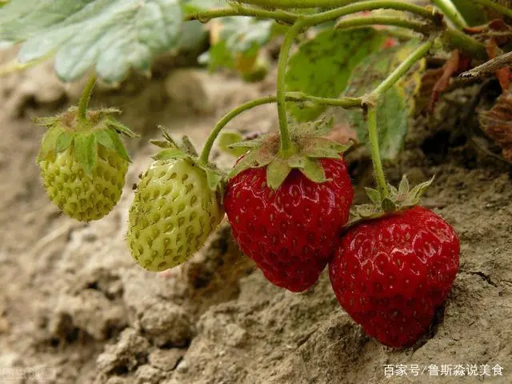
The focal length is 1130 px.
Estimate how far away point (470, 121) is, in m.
0.317
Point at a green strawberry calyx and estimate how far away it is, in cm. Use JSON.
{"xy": [298, 156], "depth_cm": 24.8}
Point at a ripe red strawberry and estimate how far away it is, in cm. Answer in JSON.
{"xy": [395, 274], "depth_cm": 23.8}
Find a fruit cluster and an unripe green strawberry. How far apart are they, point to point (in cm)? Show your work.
Fruit cluster: pixel (266, 217), depth ≈ 24.7 cm
Unripe green strawberry: pixel (173, 210), depth ≈ 25.6 cm
Difference across the image ≈ 2.1 cm
Depth difference = 25.6 - 24.7 = 0.9 cm
Straight-line distance = √(difference across the image² + depth difference²) = √(2.1² + 0.9²) = 2.3 cm
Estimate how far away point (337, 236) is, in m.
0.250
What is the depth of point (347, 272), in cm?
24.5
